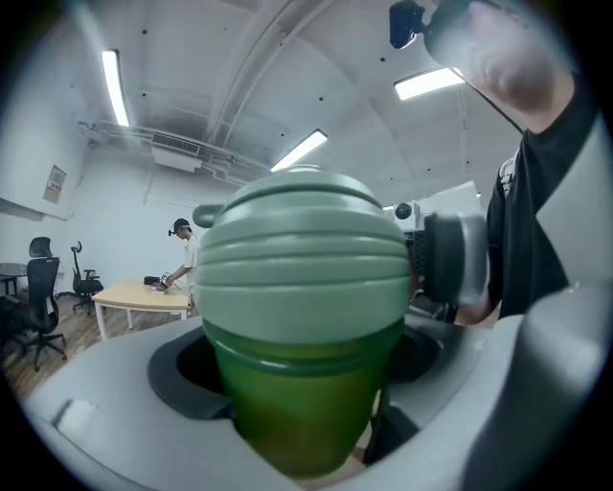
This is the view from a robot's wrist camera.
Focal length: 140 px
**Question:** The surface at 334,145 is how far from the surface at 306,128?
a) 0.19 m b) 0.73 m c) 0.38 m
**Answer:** b)

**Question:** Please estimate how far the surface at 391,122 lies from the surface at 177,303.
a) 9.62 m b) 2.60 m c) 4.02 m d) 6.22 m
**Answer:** c)

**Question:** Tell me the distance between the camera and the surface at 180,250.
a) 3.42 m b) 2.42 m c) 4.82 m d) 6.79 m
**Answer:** b)

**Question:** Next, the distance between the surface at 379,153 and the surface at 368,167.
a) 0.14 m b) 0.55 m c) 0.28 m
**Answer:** b)

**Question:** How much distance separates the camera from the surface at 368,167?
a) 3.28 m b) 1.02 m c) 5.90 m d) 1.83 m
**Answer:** a)

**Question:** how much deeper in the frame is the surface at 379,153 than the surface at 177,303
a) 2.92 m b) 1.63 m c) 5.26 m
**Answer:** b)

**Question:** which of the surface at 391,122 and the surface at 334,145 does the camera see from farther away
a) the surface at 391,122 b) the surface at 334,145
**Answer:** b)

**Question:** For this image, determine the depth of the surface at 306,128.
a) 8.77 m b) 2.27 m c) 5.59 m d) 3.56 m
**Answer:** b)

